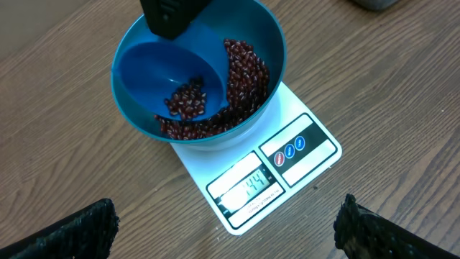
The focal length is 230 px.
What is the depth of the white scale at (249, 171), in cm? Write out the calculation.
Real size ≈ 15.2 cm
Edges: (202, 192), (315, 116)
Size in pixels = √((315 − 202)² + (192 − 116)²) = 136 px
Depth = focal length × real size / size in pixels = 230 × 15.2 / 136 = 25.7 cm
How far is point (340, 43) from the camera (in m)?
0.313
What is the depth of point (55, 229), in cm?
6.7
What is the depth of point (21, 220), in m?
0.300
